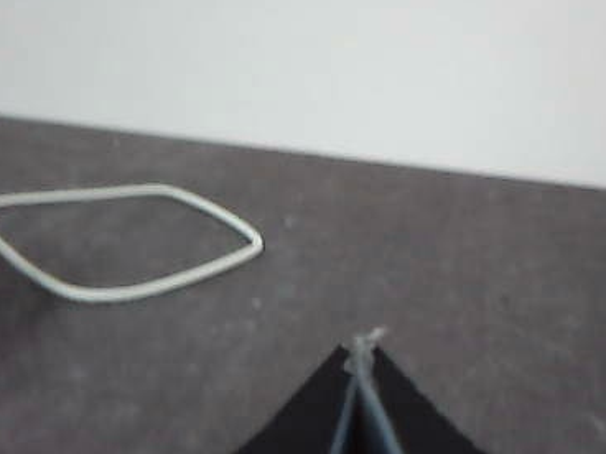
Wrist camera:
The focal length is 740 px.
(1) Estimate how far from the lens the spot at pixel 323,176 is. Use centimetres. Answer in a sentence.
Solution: Along the camera's viewing axis, the spot at pixel 323,176 is 71.8 cm out.
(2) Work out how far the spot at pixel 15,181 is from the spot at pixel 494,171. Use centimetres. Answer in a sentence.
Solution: In the real scene, the spot at pixel 15,181 and the spot at pixel 494,171 are separated by 45.5 cm, point to point.
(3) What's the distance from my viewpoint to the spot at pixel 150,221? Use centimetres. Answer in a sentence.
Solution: The spot at pixel 150,221 sits 59.6 cm from the camera.
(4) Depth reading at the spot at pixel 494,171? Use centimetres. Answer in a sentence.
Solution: From where the picture was taken, the spot at pixel 494,171 is about 76.0 cm away.
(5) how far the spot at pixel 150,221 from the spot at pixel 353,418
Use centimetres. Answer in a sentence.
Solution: The distance separating the spot at pixel 150,221 and the spot at pixel 353,418 is roughly 50.2 cm.
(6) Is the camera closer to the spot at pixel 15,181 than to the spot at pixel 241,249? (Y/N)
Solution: N
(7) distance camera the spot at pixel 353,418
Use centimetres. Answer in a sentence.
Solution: Seen from the camera, the spot at pixel 353,418 lies at a depth of 11.1 cm.
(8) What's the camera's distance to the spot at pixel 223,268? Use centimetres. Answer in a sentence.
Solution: Relative to the camera, the spot at pixel 223,268 sits at a depth of 52.6 cm.
